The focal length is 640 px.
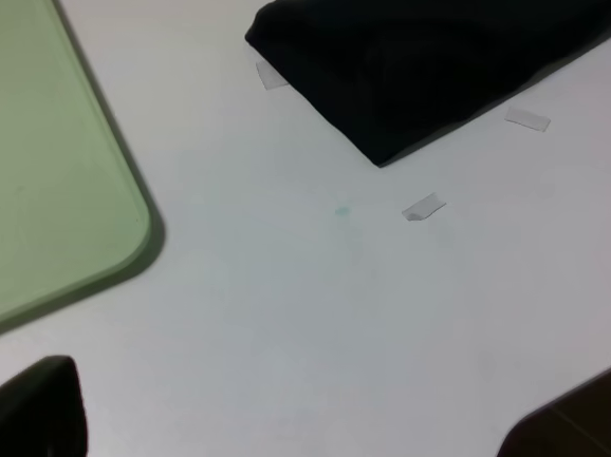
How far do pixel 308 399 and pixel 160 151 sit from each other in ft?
0.67

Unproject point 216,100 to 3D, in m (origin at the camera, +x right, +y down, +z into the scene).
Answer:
(-0.066, -0.094, 0.477)

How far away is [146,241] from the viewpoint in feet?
1.34

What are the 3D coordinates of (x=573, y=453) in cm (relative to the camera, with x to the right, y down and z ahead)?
(14.0, 11.7, 33.6)

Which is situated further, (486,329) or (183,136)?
(183,136)

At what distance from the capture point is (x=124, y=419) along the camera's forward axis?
35.5 cm

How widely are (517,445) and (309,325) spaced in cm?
13.0

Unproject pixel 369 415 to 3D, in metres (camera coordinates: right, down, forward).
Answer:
(0.035, 0.102, 0.352)

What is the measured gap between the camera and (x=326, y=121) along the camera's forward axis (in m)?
0.46

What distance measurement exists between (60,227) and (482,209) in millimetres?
274

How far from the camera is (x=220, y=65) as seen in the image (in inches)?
19.53

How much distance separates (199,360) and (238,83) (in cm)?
21.7

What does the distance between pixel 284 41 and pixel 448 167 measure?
0.544 feet

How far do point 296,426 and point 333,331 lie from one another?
0.193 ft

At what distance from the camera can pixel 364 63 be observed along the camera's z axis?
1.564 feet

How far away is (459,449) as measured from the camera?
0.34 meters

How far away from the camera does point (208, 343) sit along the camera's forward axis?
37.7 centimetres

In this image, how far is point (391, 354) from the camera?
1.215 ft

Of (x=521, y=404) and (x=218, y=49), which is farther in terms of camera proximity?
(x=218, y=49)

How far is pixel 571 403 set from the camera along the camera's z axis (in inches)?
13.80
